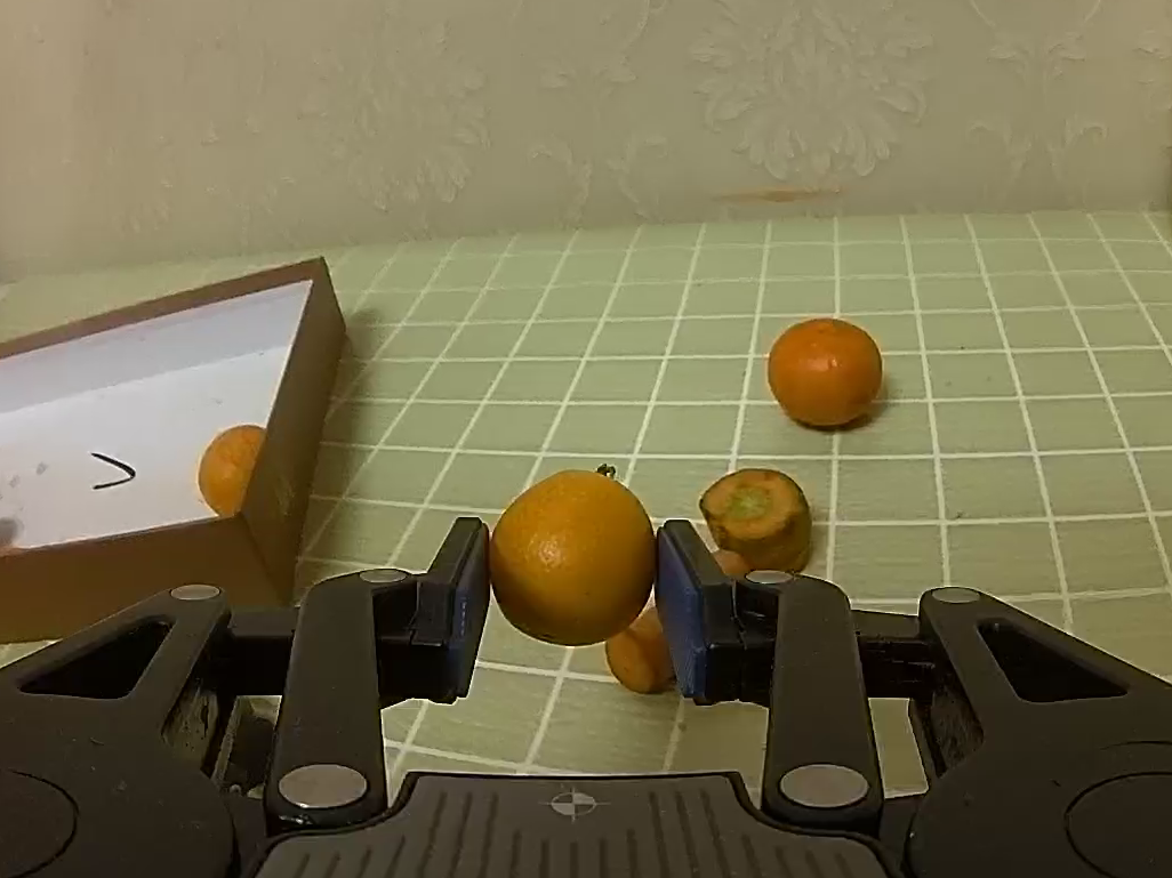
Prompt: Of the small orange at <825, 372> and the box at <75, 434>, which one is farther from the camera?
Response: Seen from the camera, of the box at <75, 434> and the small orange at <825, 372> the further one is the box.

Prompt: The small orange at <825, 372> width?
Response: The span of the small orange at <825, 372> from edge to edge is 0.043 m.

